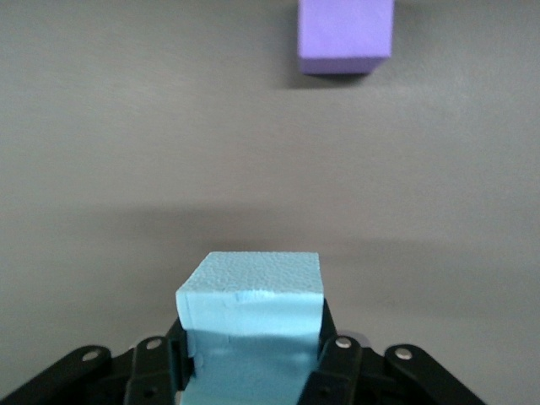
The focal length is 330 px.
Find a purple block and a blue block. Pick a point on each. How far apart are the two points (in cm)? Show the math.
Purple block: at (345, 35), depth ≈ 22.7 cm
Blue block: at (251, 324), depth ≈ 12.7 cm
Offset in the image plane ≈ 17.5 cm
Depth offset = 22.7 − 12.7 = 10.0 cm
Total distance = √(offset in the image plane² + depth offset²) = √(17.5² + 10.0²) = 20.2 cm
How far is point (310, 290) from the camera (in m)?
0.128
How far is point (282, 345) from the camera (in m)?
0.128
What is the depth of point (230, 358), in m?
0.130
